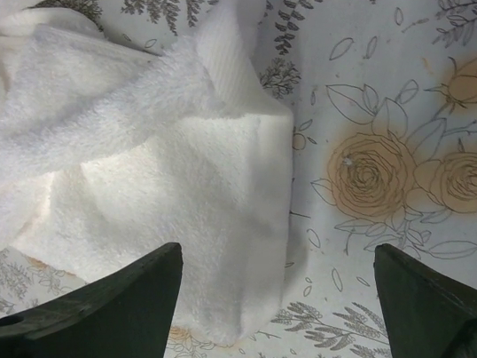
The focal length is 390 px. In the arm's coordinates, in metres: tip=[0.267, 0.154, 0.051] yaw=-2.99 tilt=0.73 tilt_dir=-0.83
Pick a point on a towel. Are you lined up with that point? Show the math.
Towel: pixel (91, 150)
Going straight down, the gripper lands at: (323, 213)
Gap right in the picture ~ -0.095 m
Gap up in the picture ~ 0.033 m
Picture right, in the arm's axes = (cos(yaw), sin(yaw)) = (cos(-2.99), sin(-2.99)) = (-0.989, -0.151)
Picture up, in the arm's axes = (-sin(yaw), cos(yaw)) = (0.151, -0.989)
Move = gap right * picture right + gap up * picture up = -0.095 * (-0.989, -0.151) + 0.033 * (0.151, -0.989) = (0.099, -0.018) m
Target = tip + move = (0.267, 0.154) + (0.099, -0.018) = (0.366, 0.136) m
Length of the move = sqrt(0.099**2 + (-0.018)**2) = 0.101 m
Lined up (within 0.02 m)? 0.101 >= 0.02, so no
